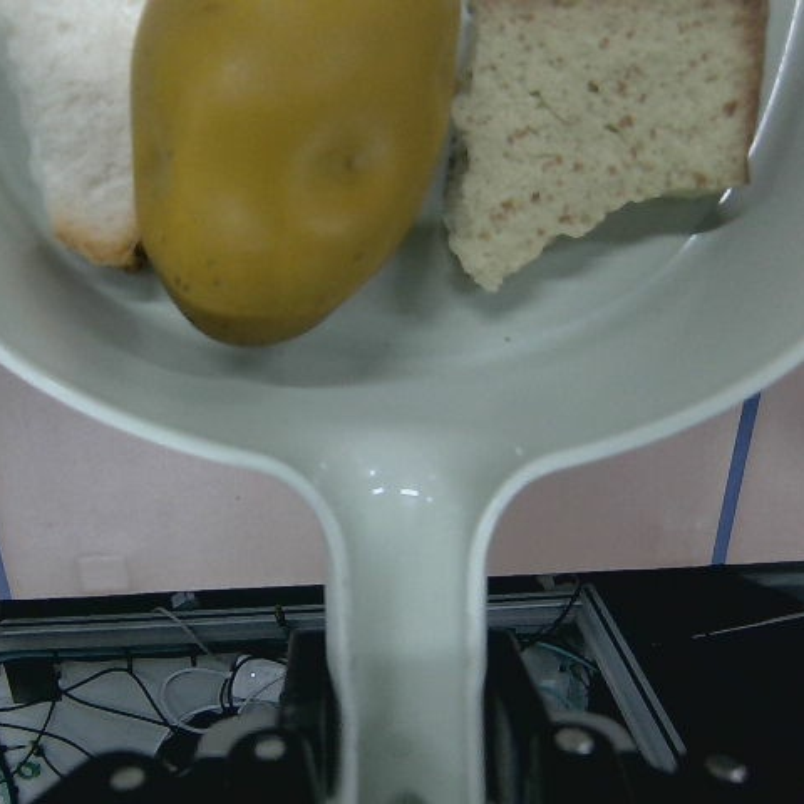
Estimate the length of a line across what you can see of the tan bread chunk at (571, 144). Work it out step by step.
Actual size: about 6.4 cm
Edges: (458, 144), (749, 144)
Apparent size = 749 - 458 = 291 px
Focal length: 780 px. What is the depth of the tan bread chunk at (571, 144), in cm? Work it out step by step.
Depth = focal length * actual size / apparent size = 780 * 6.4 / 291 = 17.2 cm
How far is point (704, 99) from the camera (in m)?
0.170
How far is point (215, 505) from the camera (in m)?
0.486
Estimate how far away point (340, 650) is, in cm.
14.2
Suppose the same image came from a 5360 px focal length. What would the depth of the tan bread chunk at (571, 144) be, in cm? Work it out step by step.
Depth = focal length * actual size / apparent size = 5360 * 6.4 / 291 = 117.9 cm
